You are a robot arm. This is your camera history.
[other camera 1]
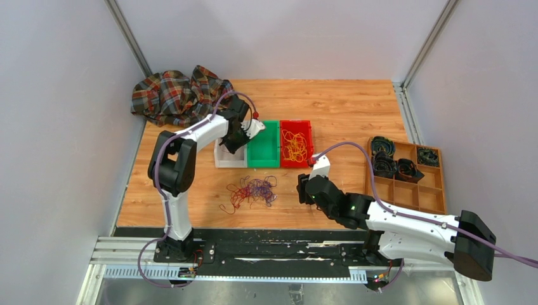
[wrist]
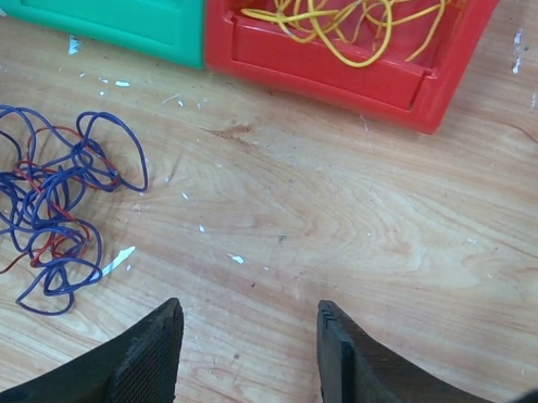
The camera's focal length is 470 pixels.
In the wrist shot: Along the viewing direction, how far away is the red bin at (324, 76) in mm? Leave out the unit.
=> 220
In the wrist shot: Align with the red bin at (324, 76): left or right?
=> right
